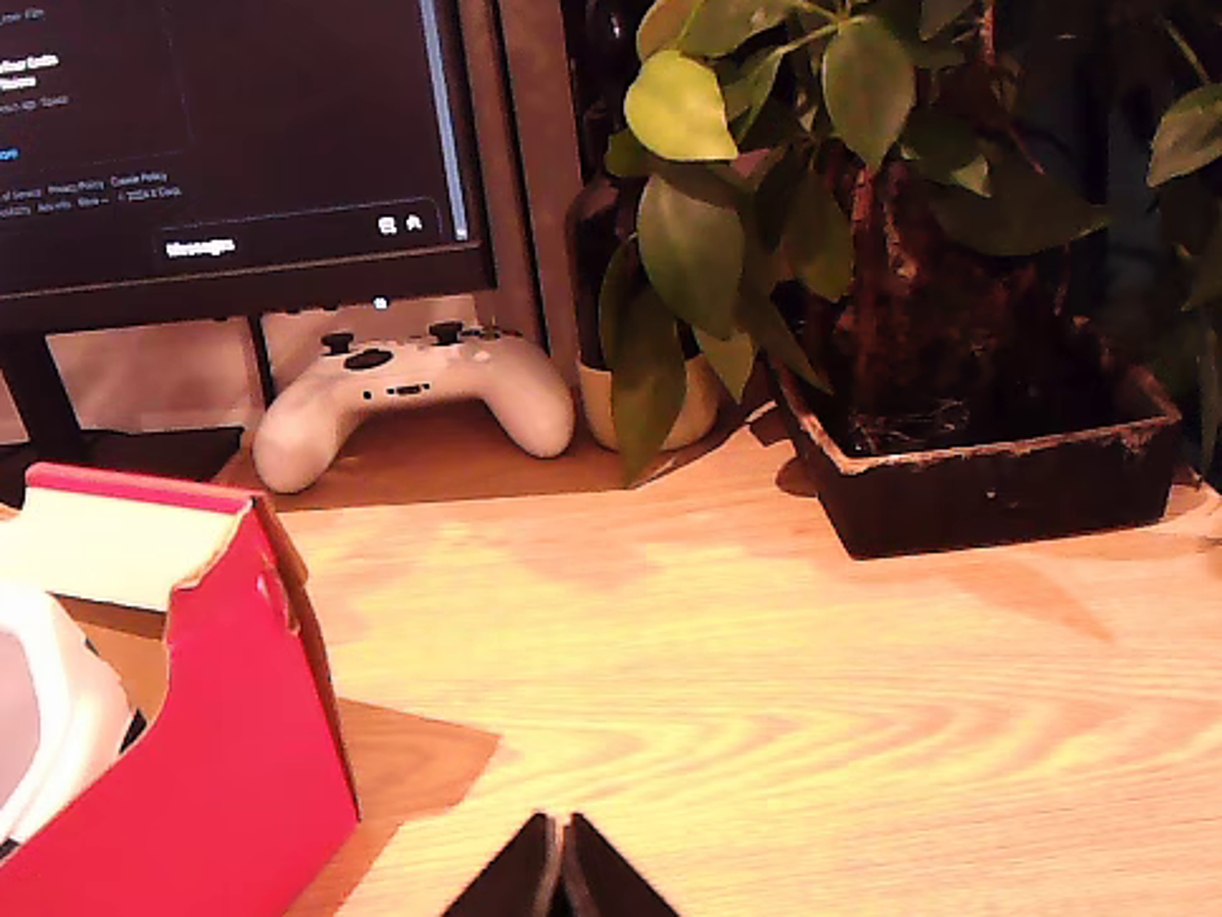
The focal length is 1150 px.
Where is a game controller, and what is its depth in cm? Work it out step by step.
Position in the image: (455, 365)
Opposite edges: (261, 419), (561, 378)
Size in the image = √((561 - 261)² + (419 - 378)²) = 303 px
Actual size ≈ 15.0 cm
Depth = focal length · actual size / size in the image = 1150 · 15.0 / 303 = 56.9 cm
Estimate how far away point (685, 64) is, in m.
0.39
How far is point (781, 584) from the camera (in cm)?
43.0
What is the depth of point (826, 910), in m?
0.29
